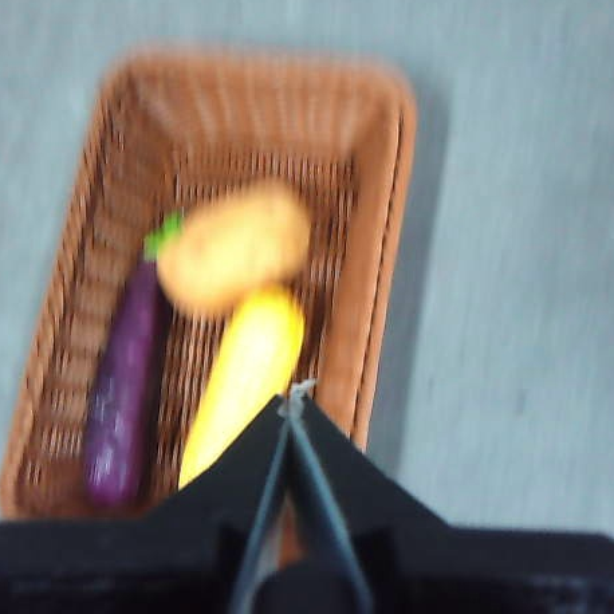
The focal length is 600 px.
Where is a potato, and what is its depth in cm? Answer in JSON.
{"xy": [243, 241], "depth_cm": 33.5}
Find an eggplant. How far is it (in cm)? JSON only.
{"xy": [124, 392], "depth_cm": 34.2}
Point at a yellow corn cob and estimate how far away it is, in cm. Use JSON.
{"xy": [262, 342], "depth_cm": 33.5}
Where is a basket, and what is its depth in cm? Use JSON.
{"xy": [189, 125], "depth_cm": 41.0}
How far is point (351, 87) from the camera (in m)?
0.35
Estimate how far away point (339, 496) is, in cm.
8.6
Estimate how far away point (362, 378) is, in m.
0.32
